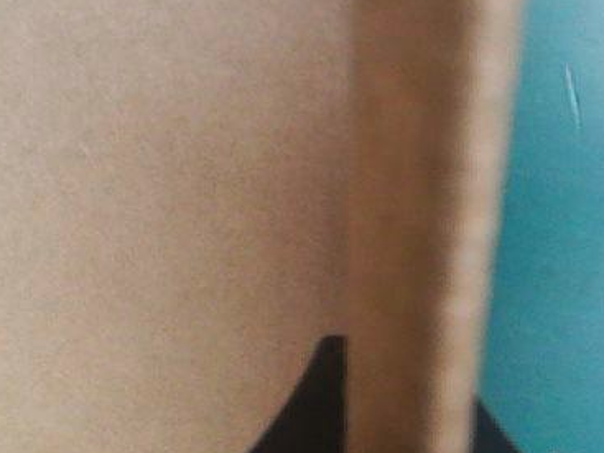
<question>How far off is the point at [459, 17] from whoever took this picture?</question>
<answer>~146 millimeters.</answer>
<question>What's the camera's distance to the point at [481, 167]?</question>
<answer>~156 millimeters.</answer>
<question>Calculate the distance from the point at [481, 167] to the point at [459, 17].</question>
<answer>~29 millimeters.</answer>
<question>Report the point-to-point distance between the point at [56, 98] and the point at [99, 116].</question>
<answer>~10 millimeters.</answer>
<question>What's the depth to the point at [78, 20]?</question>
<answer>~163 millimeters.</answer>
<question>Please determine how far apart the point at [576, 305] and the point at [78, 20] are.</question>
<answer>~116 millimeters.</answer>
